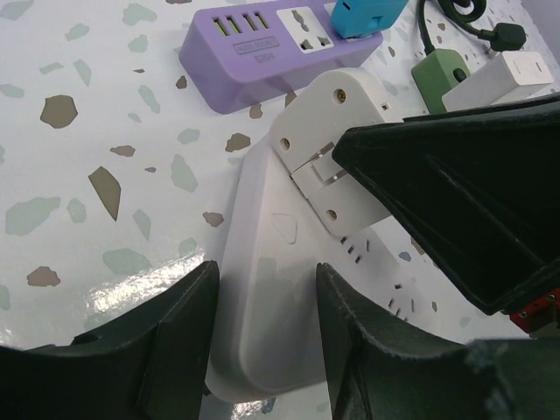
<question>Suppose the robot spins its wrist half a turn around the camera's viewing axis. Would the plug @ column 356, row 17 then appear right or left of the white socket block @ column 516, row 74?</question>
<answer>right</answer>
<question>Scanning the camera image from right to left, does the plug @ column 356, row 17 show up earlier than the gripper?</question>
<answer>yes</answer>
<question>Should a gripper that must stay clear of the white socket block @ column 516, row 74 avoid moving left from the purple power strip @ column 240, row 54, as seen by the camera?</question>
<answer>no</answer>
